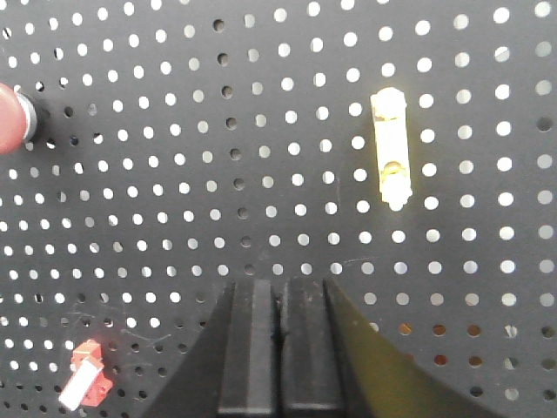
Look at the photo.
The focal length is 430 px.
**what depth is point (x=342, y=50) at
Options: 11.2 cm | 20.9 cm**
20.9 cm

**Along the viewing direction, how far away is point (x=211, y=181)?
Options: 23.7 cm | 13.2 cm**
23.7 cm

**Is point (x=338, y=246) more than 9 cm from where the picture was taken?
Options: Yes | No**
Yes

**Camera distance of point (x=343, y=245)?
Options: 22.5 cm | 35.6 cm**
22.5 cm

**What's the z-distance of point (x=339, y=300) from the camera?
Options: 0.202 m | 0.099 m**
0.099 m

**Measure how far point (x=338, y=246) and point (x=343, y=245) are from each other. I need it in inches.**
0.1 in

